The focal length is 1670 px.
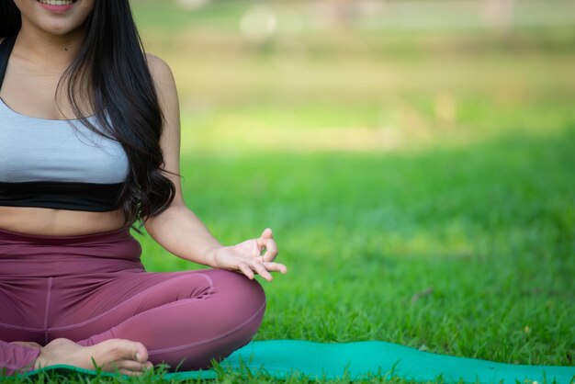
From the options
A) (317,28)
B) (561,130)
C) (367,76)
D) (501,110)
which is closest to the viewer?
(561,130)

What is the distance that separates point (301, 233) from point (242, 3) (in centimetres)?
2262

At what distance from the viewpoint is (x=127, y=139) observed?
483 cm

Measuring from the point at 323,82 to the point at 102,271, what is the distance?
1943cm

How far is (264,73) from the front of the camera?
25738mm

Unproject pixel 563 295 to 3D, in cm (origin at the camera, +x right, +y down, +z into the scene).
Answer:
(115, 43, 695)

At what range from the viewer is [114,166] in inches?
188

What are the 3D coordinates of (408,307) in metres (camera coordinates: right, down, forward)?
(0.47, 0.45, 6.51)

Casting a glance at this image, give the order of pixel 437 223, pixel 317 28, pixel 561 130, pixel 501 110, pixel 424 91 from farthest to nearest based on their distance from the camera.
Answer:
pixel 317 28 > pixel 424 91 > pixel 501 110 > pixel 561 130 > pixel 437 223

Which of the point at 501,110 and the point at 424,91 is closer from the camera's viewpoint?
the point at 501,110

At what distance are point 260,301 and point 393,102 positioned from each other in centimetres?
1439

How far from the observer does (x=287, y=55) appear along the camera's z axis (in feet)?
93.9

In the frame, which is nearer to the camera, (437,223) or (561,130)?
(437,223)

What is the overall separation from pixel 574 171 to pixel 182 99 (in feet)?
29.6

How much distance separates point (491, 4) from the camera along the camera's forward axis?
3017 cm

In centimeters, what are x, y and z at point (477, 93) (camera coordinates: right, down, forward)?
(226, -118, 1995)

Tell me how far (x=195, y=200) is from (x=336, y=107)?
344 inches

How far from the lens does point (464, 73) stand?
958 inches

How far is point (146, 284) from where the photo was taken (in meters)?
4.76

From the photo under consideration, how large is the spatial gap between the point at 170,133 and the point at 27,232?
63cm

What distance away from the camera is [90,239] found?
15.8ft

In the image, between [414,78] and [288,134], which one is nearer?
[288,134]

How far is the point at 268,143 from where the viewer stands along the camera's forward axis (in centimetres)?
1431
